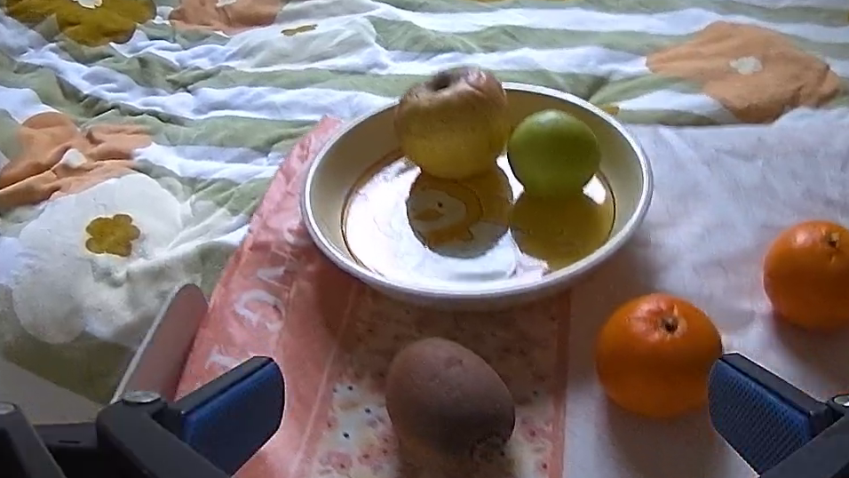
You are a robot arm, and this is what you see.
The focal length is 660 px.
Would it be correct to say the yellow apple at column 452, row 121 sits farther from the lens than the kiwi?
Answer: yes
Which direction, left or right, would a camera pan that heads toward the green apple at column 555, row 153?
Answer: right
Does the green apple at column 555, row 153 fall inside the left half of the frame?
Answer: no
